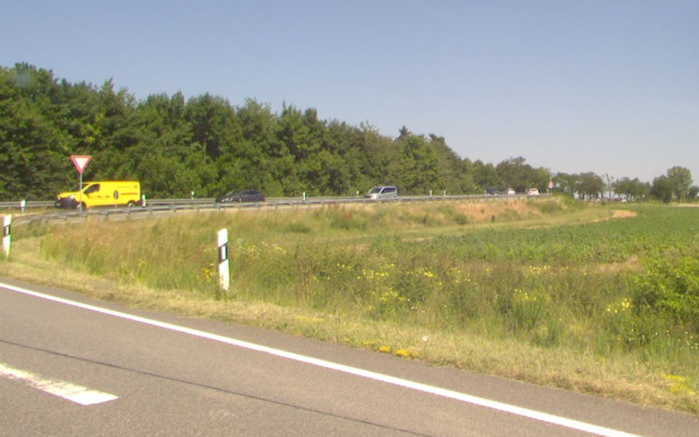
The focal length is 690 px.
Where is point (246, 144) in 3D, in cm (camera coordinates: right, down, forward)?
(-961, -684, 6805)

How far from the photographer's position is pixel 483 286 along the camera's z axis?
1063 cm

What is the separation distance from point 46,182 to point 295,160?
81.9 feet

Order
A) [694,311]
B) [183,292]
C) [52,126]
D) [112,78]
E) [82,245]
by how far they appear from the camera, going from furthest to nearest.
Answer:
[112,78]
[52,126]
[82,245]
[183,292]
[694,311]

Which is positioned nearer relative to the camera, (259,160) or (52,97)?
(52,97)

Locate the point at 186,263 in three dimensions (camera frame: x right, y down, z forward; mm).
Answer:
(-3431, 907, 15681)

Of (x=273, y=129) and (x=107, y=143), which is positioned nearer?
(x=107, y=143)

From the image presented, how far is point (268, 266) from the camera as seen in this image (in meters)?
15.0

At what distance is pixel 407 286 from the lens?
11191mm

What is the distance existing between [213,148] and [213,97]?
20.1 feet

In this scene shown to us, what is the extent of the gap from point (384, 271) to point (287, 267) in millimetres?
2718

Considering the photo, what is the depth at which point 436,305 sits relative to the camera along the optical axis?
1062cm

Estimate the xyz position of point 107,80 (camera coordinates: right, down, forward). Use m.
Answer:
(-20.34, -11.44, 62.55)

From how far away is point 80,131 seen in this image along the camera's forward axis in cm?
5707

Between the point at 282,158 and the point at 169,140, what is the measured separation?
11279 mm

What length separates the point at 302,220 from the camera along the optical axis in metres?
47.2

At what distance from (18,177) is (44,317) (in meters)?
47.8

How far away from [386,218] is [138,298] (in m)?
46.8

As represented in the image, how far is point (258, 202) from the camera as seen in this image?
4779 cm

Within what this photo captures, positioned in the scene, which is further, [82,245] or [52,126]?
[52,126]

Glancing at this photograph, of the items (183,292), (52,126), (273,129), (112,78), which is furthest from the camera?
(273,129)

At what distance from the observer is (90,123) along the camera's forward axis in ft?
187

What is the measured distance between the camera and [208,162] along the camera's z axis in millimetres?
70124
